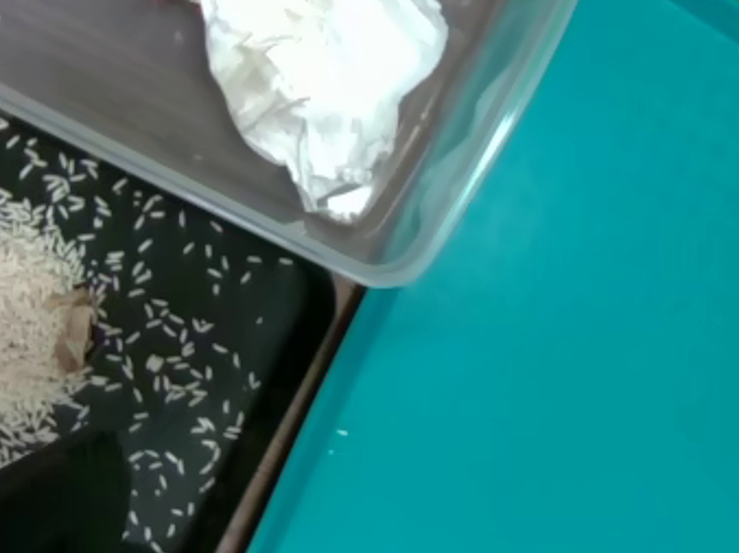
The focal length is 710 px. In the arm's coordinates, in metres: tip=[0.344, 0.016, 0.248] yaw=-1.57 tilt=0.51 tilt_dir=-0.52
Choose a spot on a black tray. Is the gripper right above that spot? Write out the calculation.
Black tray: pixel (272, 311)
Where the gripper would land: (326, 273)
Error right in the image ~ -0.025 m
Error up in the image ~ -0.018 m
Image right, in the arm's axes = (cos(yaw), sin(yaw)) = (cos(-1.57), sin(-1.57)) = (0.001, -1.000)
Image up, in the arm's axes = (-sin(yaw), cos(yaw)) = (1.000, 0.001)
Move = error right * image right + error up * image up = -0.025 * (0.001, -1.000) + (-0.018) * (1.000, 0.001) = (-0.018, 0.025) m
Goal = tip + move = (0.344, 0.016) + (-0.018, 0.025) = (0.326, 0.041) m
Distance to move = sqrt((-0.018)**2 + 0.025**2) = 0.031 m
Lined up (within 0.02 m)? 0.031 >= 0.02, so no
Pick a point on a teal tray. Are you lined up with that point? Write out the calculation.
Teal tray: pixel (587, 396)
Where the gripper would land: (326, 273)
Error right in the image ~ 0.137 m
Error up in the image ~ -0.068 m
Image right, in the arm's axes = (cos(yaw), sin(yaw)) = (cos(-1.57), sin(-1.57)) = (0.001, -1.000)
Image up, in the arm's axes = (-sin(yaw), cos(yaw)) = (1.000, 0.001)
Move = error right * image right + error up * image up = 0.137 * (0.001, -1.000) + (-0.068) * (1.000, 0.001) = (-0.068, -0.137) m
Goal = tip + move = (0.344, 0.016) + (-0.068, -0.137) = (0.276, -0.121) m
Distance to move = sqrt((-0.068)**2 + (-0.137)**2) = 0.153 m
Lined up (within 0.02 m)? 0.153 >= 0.02, so no
